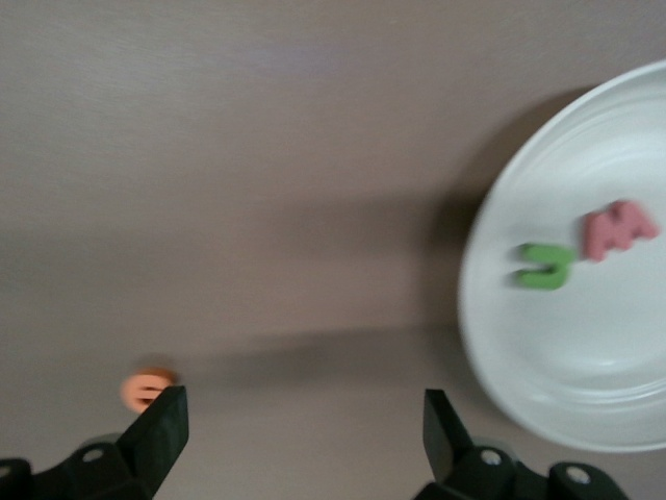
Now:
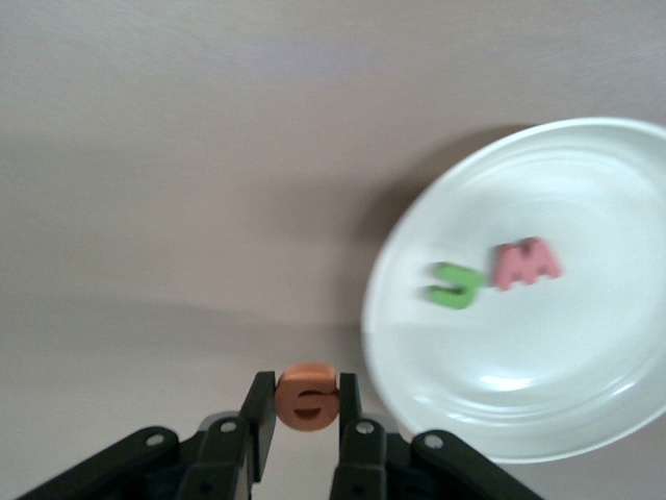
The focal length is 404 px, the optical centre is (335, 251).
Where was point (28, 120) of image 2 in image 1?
[103, 179]
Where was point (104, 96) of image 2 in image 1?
[169, 142]
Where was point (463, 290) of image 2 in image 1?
[554, 268]
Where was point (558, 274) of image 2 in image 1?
[655, 233]
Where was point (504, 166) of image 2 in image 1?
[576, 131]
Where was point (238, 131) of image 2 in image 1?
[300, 150]
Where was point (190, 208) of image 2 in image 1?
[264, 236]
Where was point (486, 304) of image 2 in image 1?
[581, 279]
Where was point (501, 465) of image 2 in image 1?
[629, 456]
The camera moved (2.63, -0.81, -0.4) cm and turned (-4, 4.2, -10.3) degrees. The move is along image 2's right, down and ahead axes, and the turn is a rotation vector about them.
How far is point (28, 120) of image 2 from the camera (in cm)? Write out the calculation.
In image 1: (103, 179)
Lens distortion: small
Without the rotation = (103, 179) rotated by (4, -4.2, 10.3) degrees = (78, 100)
Parallax in x = 78 - 28 = 50 px
Pixels from centre = 78 - 335 = -257 px
Depth = (focal length * move right - pixels from centre * move ahead) / parallax = (404 * 2.63 - (-257) * (-0.4)) / 50 = (1062.52 - 102.8) / 50 = 959.72 / 50 = 19.2 cm
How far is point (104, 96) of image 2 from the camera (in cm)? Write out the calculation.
In image 1: (169, 142)
Lens distortion: small
Without the rotation = (169, 142) rotated by (4, -4.2, 10.3) degrees = (155, 75)
Parallax in x = 155 - 104 = 51 px
Pixels from centre = 155 - 335 = -180 px
Depth = (focal length * move right - pixels from centre * move ahead) / parallax = (404 * 2.63 - (-180) * (-0.4)) / 51 = (1062.52 - 72) / 51 = 990.52 / 51 = 19.4 cm
